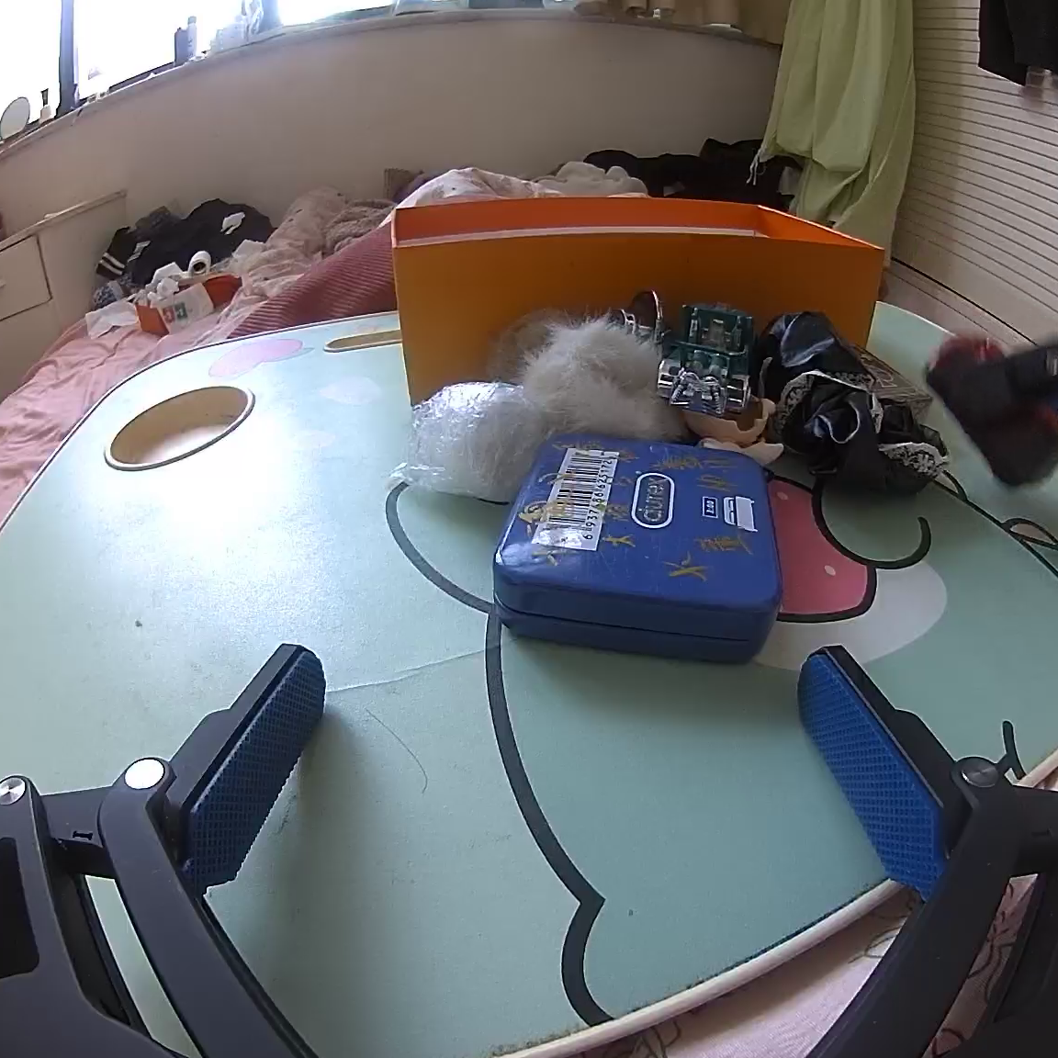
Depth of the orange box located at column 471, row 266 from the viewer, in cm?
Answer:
19.4cm
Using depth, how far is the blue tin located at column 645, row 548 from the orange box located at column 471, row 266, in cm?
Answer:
12.6cm
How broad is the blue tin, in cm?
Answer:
6.4cm
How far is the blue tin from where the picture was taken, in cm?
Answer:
12.6cm
